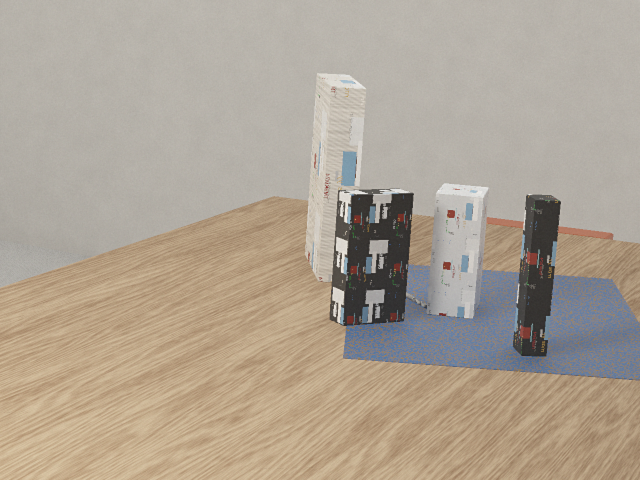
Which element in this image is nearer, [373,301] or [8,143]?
[373,301]

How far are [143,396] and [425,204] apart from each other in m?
4.12

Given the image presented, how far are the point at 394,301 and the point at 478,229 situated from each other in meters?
0.15

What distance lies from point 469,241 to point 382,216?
14.7 centimetres

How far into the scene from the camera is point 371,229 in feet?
7.32

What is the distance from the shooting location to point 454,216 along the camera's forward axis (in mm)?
2306

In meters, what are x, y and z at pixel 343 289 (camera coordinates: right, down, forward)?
(0.031, 0.066, 2.232)

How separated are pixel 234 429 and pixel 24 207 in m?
5.14

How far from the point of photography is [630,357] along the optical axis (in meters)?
2.17

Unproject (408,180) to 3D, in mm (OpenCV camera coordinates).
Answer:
(313, -210, 5950)

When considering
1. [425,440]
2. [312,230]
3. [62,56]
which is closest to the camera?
[425,440]

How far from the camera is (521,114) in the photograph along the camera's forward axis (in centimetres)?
571.6

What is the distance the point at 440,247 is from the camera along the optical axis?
2.32 metres

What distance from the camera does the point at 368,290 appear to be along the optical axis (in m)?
2.25

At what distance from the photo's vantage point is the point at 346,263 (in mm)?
2223

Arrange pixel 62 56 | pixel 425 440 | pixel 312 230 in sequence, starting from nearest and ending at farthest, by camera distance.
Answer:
pixel 425 440, pixel 312 230, pixel 62 56

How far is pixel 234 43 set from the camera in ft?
20.37

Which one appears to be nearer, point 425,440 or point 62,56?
point 425,440

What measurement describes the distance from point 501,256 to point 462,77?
10.077 feet

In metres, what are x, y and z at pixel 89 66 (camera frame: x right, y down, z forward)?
(-0.894, -0.673, 6.527)

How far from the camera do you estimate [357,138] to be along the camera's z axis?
246.1 cm

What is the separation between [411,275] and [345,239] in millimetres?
385
